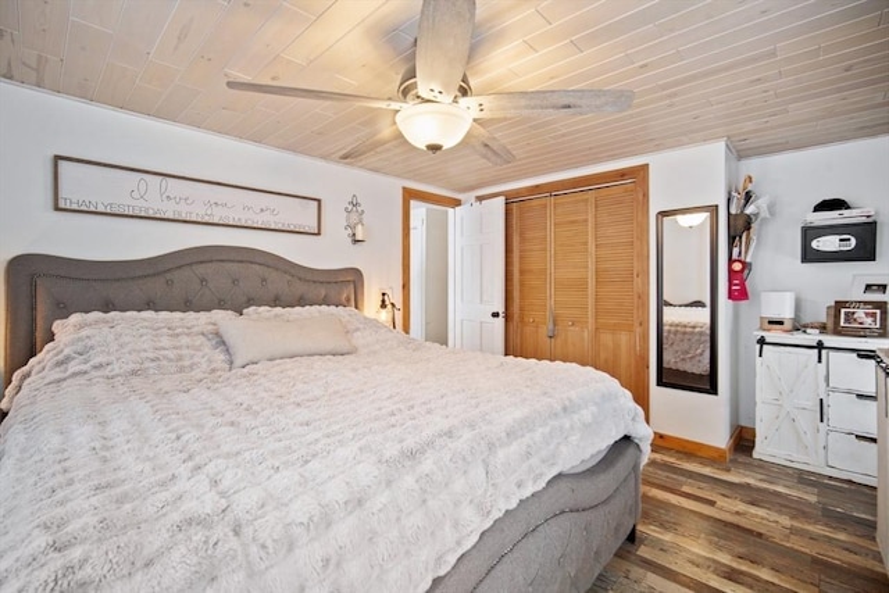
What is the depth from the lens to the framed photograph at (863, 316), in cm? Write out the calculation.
Edges: (832, 314), (888, 316)
Physical size across the view ≈ 38.3 cm
Size in the image = √((888 - 832)² + (316 - 314)²) = 56 px
Focal length ≈ 410 px
Depth = focal length · physical size / size in the image = 410 · 38.3 / 56 = 280.4 cm
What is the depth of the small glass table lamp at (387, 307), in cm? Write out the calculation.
Edges: (381, 291), (396, 329)
Physical size across the view ≈ 37.2 cm
Size in the image = √((396 - 381)² + (329 - 291)²) = 41 px
Depth = focal length · physical size / size in the image = 410 · 37.2 / 41 = 372.0 cm
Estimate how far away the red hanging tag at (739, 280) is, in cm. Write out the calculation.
Edges: (738, 258), (738, 302)
Physical size across the view ≈ 32.1 cm
Size in the image = 302 - 258 = 44 px
Depth = focal length · physical size / size in the image = 410 · 32.1 / 44 = 299.1 cm
